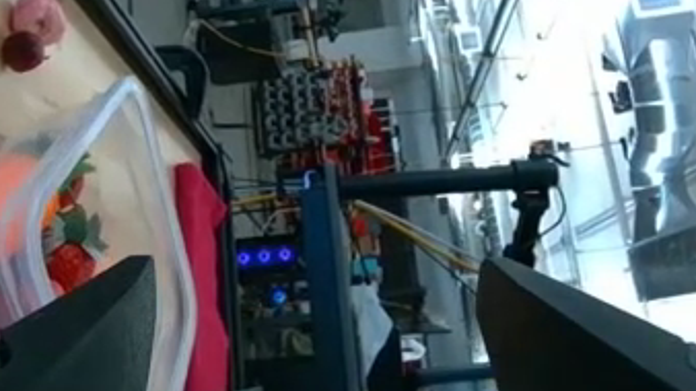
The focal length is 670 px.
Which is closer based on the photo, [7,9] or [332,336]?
[7,9]

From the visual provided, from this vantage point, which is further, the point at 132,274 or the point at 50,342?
the point at 132,274

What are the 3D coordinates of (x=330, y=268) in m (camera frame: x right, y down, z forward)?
(-0.033, 0.120, 1.115)

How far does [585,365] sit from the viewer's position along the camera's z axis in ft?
0.270

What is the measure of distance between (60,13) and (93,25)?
0.384 ft

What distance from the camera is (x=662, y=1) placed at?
3.835m

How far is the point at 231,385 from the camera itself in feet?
2.470

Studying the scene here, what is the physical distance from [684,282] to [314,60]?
2599 mm

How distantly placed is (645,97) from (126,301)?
166.04 inches

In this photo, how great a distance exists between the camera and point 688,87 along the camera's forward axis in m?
3.822

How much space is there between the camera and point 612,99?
4.083 m

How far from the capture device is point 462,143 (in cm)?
469.2

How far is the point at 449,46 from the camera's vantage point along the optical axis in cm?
466.7

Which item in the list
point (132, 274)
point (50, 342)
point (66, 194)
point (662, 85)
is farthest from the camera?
point (662, 85)

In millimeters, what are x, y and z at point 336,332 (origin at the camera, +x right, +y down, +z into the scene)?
(-22, 214, 1065)

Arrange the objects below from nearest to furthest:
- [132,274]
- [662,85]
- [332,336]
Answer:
[132,274]
[332,336]
[662,85]

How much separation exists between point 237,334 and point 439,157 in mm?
3982

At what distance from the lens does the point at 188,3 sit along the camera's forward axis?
429.2 cm

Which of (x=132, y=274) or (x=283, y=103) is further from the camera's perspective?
(x=283, y=103)

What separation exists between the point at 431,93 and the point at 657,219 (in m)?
1.602

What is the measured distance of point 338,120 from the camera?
4507 mm

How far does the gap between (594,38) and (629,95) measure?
0.489 metres

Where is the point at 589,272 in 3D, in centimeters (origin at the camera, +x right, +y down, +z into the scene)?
(148.6, 47.5, 441.0)
